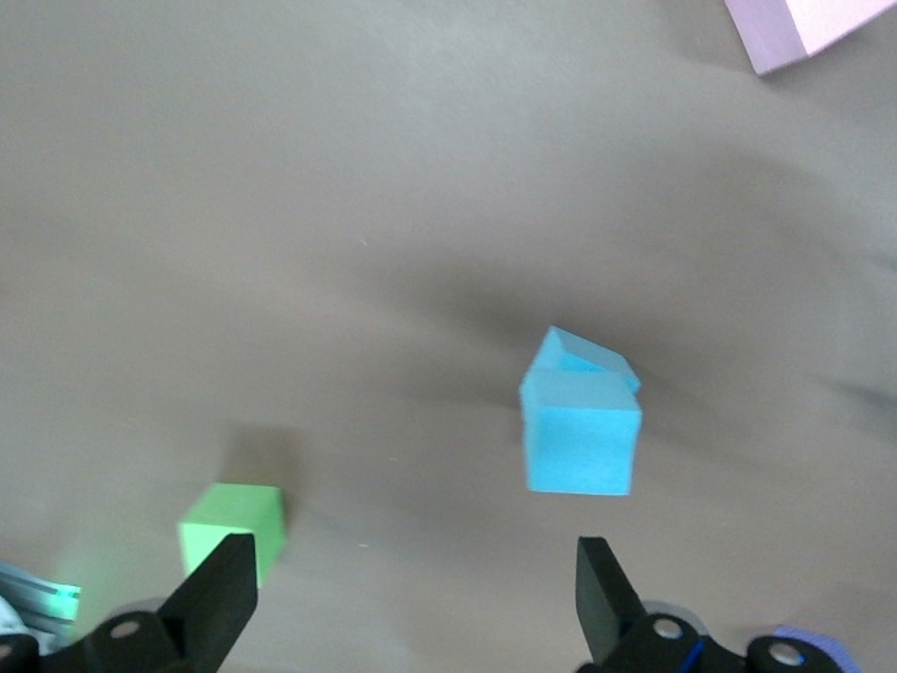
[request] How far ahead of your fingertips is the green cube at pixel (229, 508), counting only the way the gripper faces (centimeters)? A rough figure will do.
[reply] 29cm
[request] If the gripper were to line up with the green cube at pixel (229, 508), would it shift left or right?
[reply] Left
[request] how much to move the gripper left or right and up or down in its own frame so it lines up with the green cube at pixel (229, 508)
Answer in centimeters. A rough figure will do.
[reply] Left by 18cm, down by 10cm
